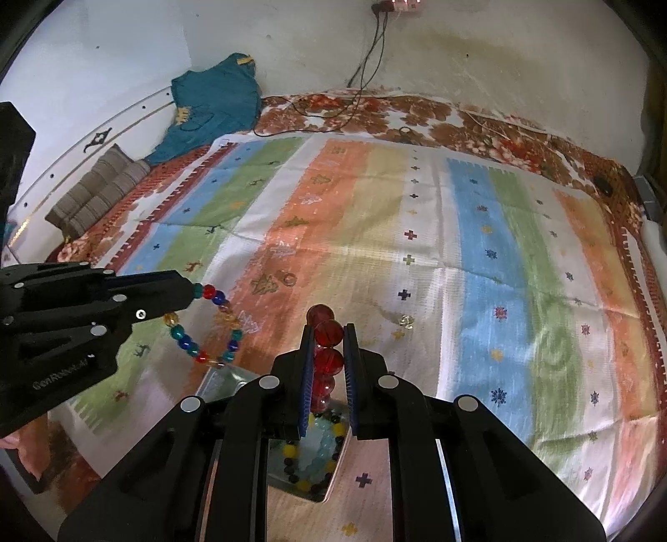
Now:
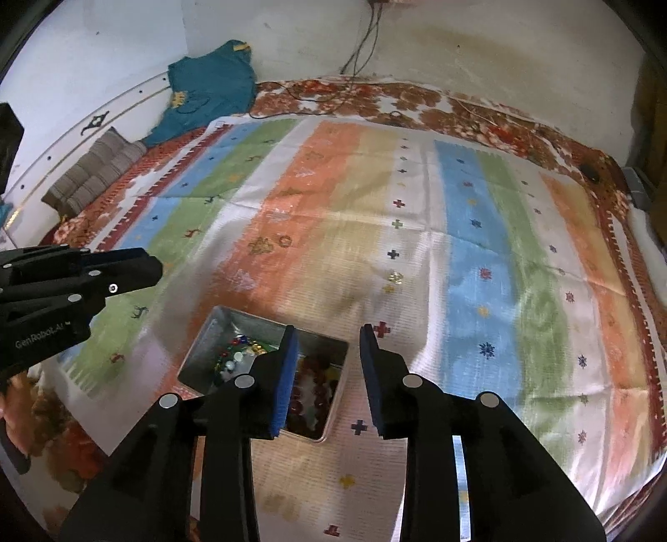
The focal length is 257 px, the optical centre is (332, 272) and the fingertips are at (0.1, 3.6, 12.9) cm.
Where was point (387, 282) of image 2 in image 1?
[397, 327]
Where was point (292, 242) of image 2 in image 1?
[297, 281]
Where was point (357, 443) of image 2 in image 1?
[361, 495]
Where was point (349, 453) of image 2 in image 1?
[353, 504]
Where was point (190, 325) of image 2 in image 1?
[192, 370]
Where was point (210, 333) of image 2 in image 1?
[211, 387]
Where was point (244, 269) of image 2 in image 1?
[246, 311]
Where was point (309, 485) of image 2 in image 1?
[312, 530]
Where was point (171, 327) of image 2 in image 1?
[172, 370]
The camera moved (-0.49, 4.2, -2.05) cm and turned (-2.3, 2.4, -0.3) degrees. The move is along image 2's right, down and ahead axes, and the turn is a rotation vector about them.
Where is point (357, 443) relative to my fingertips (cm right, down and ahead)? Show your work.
In image 1: (361, 495)
Lens distortion: too large to triangulate
Estimated depth: about 20.3 cm
Right of the camera: about 2.4 cm
Down from the camera: about 16.1 cm
From the fingertips = (right, down, depth) - fingertips = (2.4, 16.1, 20.3) - (0.1, 3.6, 12.9) = (2.3, 12.5, 7.4) cm
Between the fingers? no
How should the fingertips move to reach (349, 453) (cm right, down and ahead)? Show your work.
In image 1: (353, 504)
Lens distortion: too large to triangulate
Estimated depth: about 19.7 cm
Right of the camera: about 1.6 cm
Down from the camera: about 17.0 cm
From the fingertips = (right, down, depth) - fingertips = (1.6, 17.0, 19.7) - (0.1, 3.6, 12.9) = (1.5, 13.4, 6.8) cm
Between the fingers? no
